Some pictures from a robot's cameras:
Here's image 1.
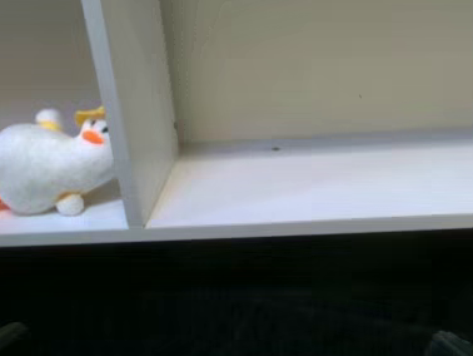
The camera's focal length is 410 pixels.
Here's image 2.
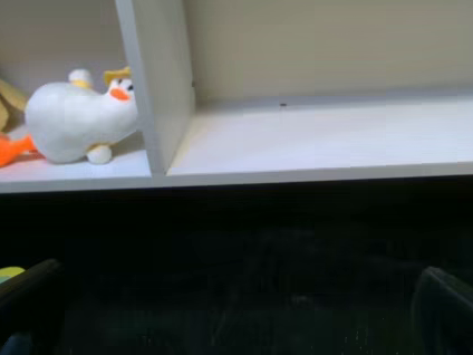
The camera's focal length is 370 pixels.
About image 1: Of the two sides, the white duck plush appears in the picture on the left.
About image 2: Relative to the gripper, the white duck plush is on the left.
